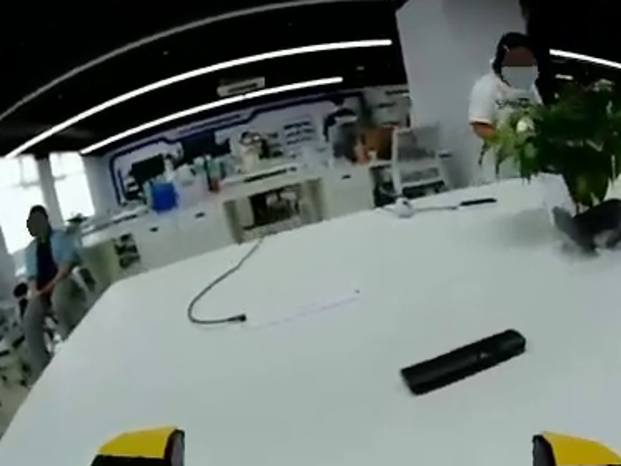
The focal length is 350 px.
From the viewpoint of this photo, pixel (367, 272) is 67.2 centimeters away.
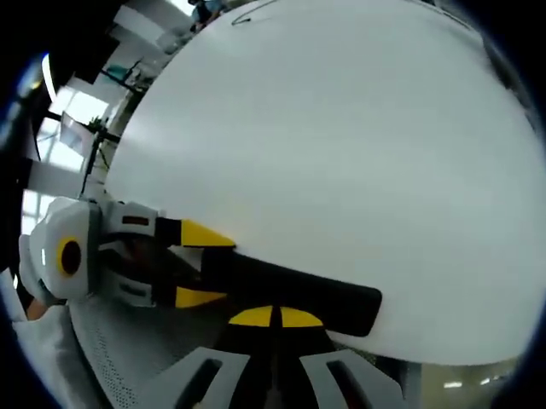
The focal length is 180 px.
From the viewpoint of this photo, pixel (283, 193) is 15.0 centimeters away.
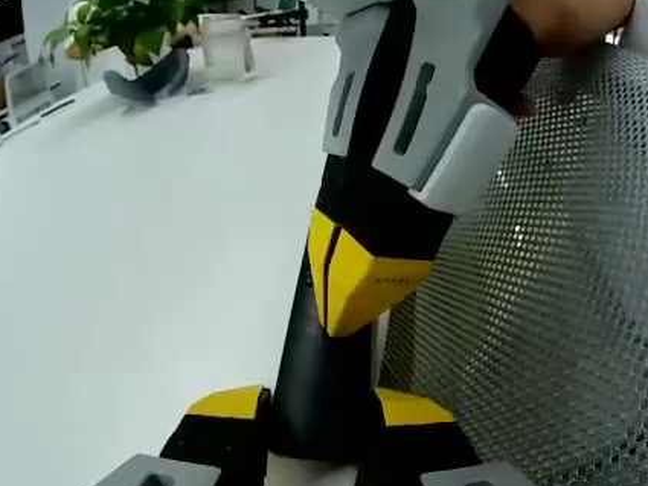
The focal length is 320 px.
From the viewpoint of this photo, pixel (170, 239) is 20.8 centimeters away.
